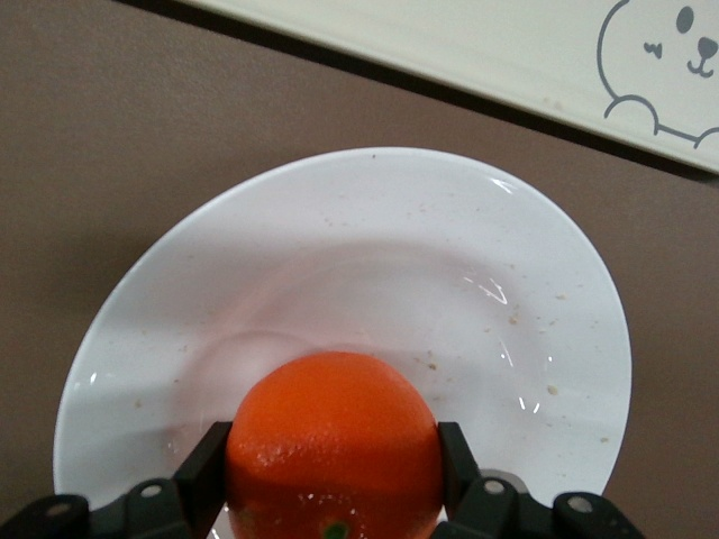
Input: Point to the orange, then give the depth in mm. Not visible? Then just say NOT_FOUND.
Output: (333, 444), 126 mm
